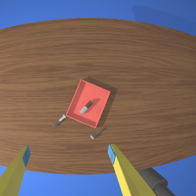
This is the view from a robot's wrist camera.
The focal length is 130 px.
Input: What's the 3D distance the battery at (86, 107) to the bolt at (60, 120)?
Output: about 9.6 centimeters
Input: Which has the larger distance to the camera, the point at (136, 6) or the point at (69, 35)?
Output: the point at (136, 6)
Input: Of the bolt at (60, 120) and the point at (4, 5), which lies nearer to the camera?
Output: the bolt at (60, 120)
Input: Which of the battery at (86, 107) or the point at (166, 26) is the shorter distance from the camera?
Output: the battery at (86, 107)
